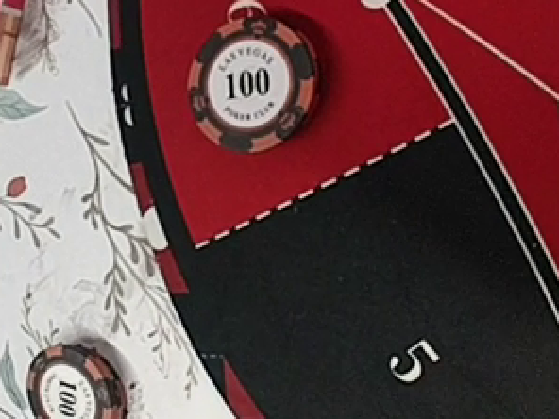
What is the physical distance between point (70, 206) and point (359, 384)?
0.118 metres

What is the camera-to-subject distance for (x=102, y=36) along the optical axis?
21.6 cm

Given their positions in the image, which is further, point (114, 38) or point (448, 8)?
point (114, 38)

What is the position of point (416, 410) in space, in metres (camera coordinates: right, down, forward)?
(0.040, 0.058, 0.178)

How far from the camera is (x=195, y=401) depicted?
207 mm

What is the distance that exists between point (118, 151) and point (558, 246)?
0.143 meters

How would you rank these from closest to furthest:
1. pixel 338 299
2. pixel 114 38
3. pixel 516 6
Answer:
pixel 516 6
pixel 338 299
pixel 114 38

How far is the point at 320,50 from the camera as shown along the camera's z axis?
185mm

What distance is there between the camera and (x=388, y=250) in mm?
181

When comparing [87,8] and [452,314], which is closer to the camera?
[452,314]

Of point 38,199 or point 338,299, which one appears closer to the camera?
point 338,299

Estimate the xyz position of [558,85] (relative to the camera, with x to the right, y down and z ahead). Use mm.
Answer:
(76, -32, 161)

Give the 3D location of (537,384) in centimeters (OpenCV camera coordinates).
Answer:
(7.2, 4.8, 16.6)

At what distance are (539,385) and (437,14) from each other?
106mm

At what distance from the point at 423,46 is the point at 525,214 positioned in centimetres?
5.4

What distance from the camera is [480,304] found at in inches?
6.75

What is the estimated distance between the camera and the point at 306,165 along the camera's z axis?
18.8 centimetres

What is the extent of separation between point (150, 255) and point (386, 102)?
0.092m

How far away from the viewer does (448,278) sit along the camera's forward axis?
17.4cm

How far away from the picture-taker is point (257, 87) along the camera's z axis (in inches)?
7.17

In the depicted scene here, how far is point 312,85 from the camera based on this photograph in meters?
0.177

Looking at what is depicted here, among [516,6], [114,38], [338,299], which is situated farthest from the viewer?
[114,38]

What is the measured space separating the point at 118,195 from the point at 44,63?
61mm
